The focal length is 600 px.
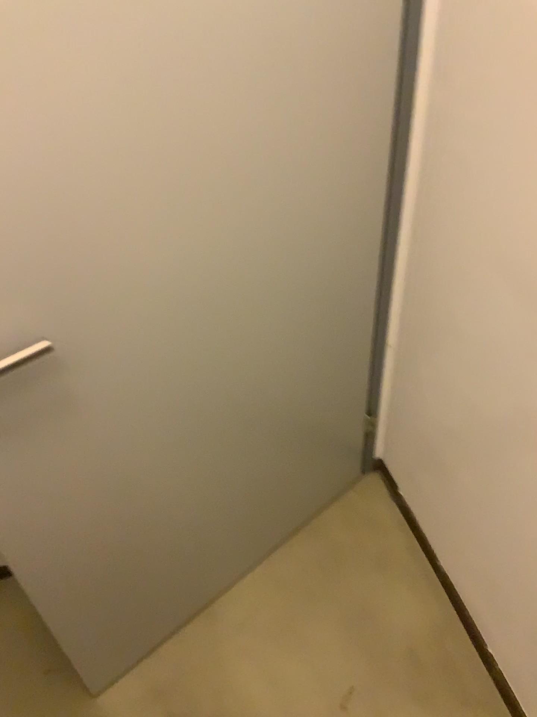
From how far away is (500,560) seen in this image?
4.03 ft

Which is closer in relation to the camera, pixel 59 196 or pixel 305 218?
pixel 59 196

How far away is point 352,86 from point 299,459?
0.89 m

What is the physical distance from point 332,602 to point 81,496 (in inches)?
31.7

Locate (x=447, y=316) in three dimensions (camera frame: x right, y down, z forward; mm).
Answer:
(361, -69, 1199)

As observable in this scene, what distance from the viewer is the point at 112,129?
76 cm

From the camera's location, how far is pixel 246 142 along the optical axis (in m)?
0.92

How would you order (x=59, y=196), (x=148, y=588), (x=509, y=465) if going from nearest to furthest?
(x=59, y=196)
(x=509, y=465)
(x=148, y=588)

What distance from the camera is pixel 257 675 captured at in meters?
1.40

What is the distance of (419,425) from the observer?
1.48m

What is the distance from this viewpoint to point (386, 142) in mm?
1146

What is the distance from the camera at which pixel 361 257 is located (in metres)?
1.27

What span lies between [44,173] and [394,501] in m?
1.36

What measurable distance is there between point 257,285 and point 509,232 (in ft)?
1.42

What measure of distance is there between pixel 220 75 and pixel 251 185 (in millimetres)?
182

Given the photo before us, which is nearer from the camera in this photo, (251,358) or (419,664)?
(251,358)

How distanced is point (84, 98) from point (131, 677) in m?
1.28

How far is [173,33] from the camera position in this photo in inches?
29.4

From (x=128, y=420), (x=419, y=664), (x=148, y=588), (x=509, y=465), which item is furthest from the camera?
(x=419, y=664)

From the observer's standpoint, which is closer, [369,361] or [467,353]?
[467,353]

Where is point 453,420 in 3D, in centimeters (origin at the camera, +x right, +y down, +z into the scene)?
(40, 15, 129)

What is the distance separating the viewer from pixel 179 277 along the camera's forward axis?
958 millimetres

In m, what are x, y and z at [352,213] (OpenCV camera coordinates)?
(0.17, -0.27, 1.18)
